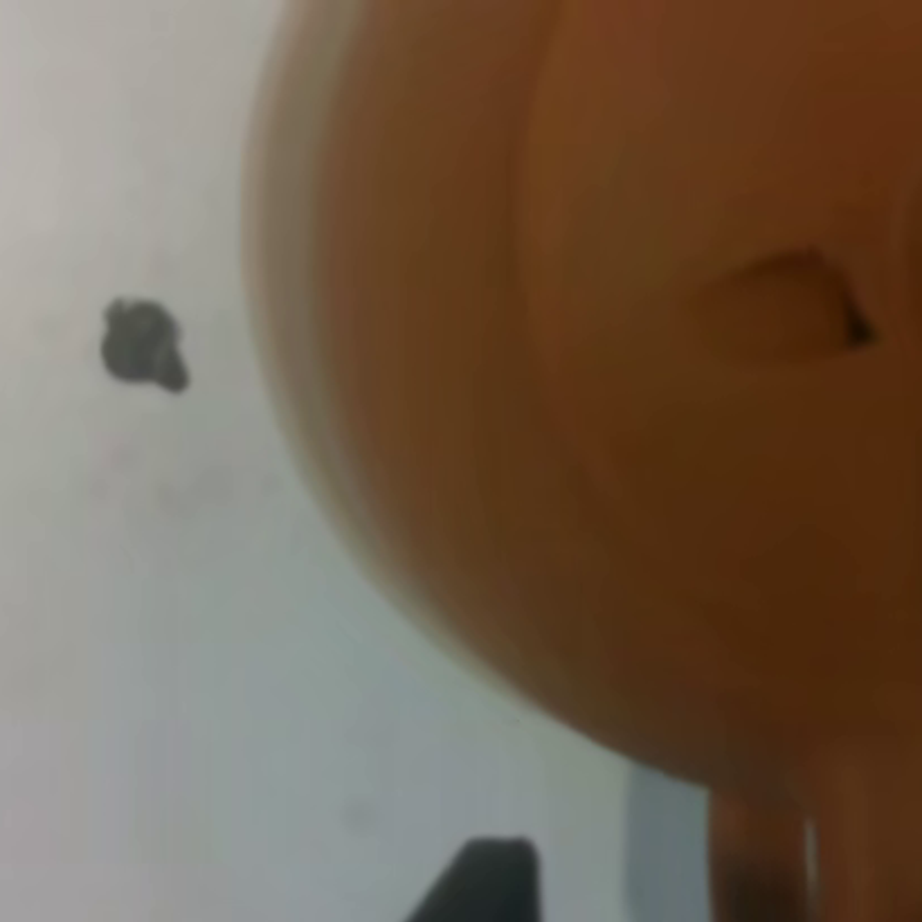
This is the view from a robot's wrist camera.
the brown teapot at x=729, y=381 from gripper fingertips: 5.4 cm.
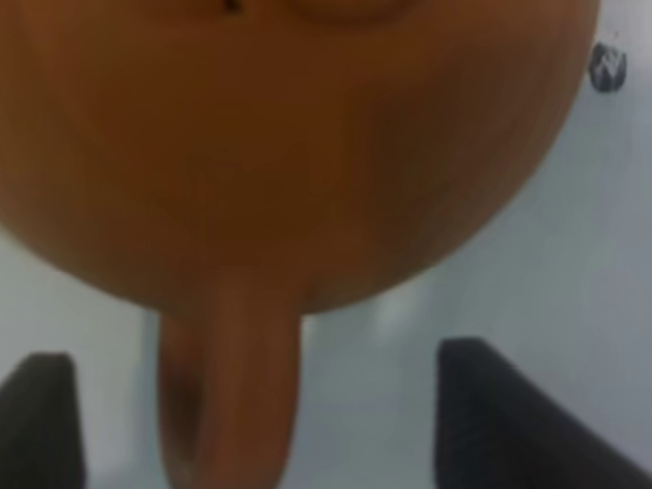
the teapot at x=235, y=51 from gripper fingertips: 5.3 cm.
